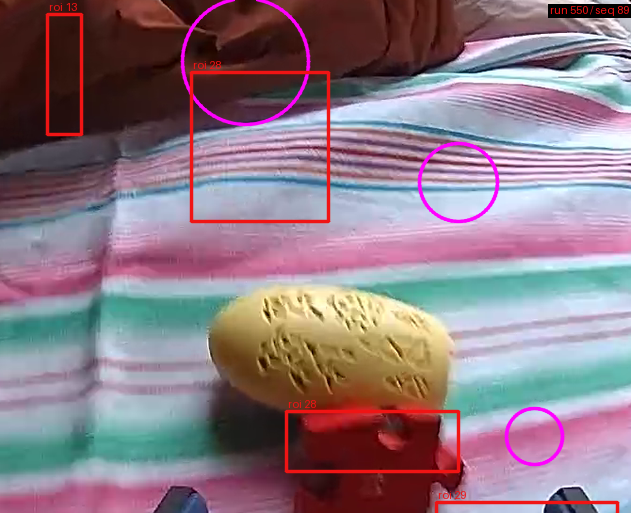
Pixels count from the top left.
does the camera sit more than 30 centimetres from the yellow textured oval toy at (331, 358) no
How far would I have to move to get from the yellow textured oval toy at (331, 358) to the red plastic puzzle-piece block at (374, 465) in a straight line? 3.3 centimetres
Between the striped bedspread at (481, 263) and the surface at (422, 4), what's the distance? 17.0 centimetres
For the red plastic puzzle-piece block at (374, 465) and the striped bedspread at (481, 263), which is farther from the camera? the striped bedspread
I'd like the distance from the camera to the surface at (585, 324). 20.9 centimetres
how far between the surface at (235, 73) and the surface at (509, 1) 22.8 centimetres
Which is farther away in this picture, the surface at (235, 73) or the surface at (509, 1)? the surface at (509, 1)
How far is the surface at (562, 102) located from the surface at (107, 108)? 23.5 centimetres
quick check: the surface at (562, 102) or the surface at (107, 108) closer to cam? the surface at (107, 108)
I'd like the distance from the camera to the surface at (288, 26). 26.2 centimetres
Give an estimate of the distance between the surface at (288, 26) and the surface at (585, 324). 18.8 centimetres
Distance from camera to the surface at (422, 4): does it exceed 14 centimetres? yes
